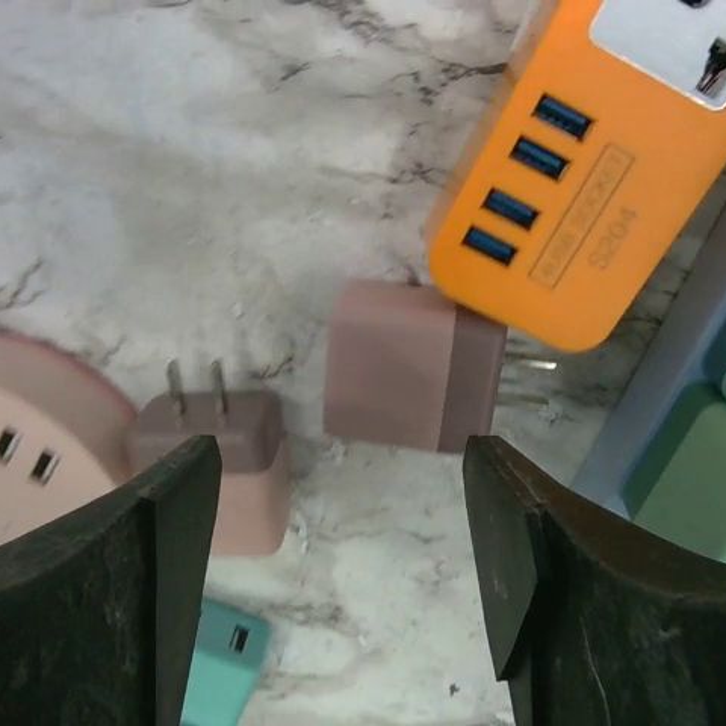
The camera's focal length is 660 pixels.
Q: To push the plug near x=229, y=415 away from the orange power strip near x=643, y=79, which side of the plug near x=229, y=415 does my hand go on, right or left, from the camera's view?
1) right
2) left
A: 1)
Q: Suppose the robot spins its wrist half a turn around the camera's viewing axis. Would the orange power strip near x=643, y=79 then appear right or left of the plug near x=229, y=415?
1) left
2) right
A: 1)
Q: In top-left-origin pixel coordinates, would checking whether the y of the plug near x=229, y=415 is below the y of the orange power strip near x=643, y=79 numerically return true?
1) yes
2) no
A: 2)
